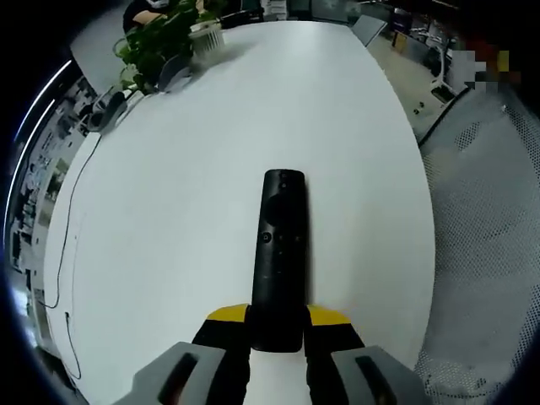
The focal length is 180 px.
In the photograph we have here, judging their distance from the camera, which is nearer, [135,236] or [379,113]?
[135,236]

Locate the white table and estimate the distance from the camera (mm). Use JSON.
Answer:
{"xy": [185, 212], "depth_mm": 174}

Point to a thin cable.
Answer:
[63,253]

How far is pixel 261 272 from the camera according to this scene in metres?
0.117

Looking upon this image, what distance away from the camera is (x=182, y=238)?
16.4cm

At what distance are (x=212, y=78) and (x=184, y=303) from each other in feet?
1.369

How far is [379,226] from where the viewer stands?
14.9 centimetres

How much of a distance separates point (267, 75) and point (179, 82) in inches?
9.05

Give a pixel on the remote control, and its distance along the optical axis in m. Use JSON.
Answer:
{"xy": [279, 261], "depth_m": 0.116}

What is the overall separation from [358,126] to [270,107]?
123 mm

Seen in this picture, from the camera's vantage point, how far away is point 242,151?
0.635 feet

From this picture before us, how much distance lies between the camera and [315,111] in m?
0.208

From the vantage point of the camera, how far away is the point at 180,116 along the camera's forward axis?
241 millimetres

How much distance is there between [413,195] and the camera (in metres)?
0.155

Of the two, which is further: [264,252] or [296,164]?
[296,164]

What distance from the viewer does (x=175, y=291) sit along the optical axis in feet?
0.477

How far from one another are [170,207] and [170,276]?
0.077m

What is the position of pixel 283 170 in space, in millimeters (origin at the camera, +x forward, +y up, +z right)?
(141, 36, 4)

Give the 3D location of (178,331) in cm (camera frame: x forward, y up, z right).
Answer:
(13.1, -11.7, -10.1)
